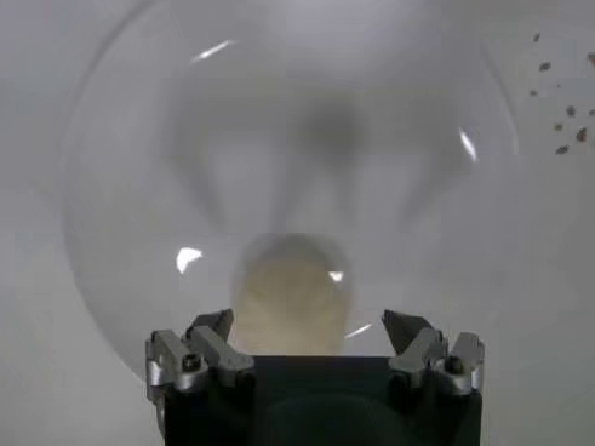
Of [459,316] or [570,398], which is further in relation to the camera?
[570,398]

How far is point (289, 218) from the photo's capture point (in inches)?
11.57

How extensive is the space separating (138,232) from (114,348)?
0.272 ft

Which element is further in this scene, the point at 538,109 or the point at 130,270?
the point at 538,109

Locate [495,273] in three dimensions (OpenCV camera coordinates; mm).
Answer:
(152, 39, 307)

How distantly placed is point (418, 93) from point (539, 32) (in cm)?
10.7

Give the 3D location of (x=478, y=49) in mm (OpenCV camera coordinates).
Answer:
(132, -127, 292)

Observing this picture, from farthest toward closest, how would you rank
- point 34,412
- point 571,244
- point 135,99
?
1. point 571,244
2. point 34,412
3. point 135,99

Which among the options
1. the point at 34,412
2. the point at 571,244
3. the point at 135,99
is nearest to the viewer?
the point at 135,99

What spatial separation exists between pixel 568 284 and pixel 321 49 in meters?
0.272

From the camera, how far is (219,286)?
0.966 ft

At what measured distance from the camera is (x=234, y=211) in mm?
289

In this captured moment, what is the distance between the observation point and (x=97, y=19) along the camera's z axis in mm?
267

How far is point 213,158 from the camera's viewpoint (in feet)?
0.926

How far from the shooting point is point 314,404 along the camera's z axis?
0.139 meters

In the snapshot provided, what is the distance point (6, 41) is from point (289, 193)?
217 mm

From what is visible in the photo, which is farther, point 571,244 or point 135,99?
point 571,244

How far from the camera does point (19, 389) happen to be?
289 millimetres

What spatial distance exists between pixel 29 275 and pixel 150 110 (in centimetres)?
14.9

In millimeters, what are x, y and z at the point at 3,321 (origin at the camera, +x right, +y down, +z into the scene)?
(-215, 72, 283)

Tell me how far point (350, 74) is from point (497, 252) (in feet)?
0.568

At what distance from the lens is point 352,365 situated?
6.39 inches

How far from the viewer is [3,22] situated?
0.261m
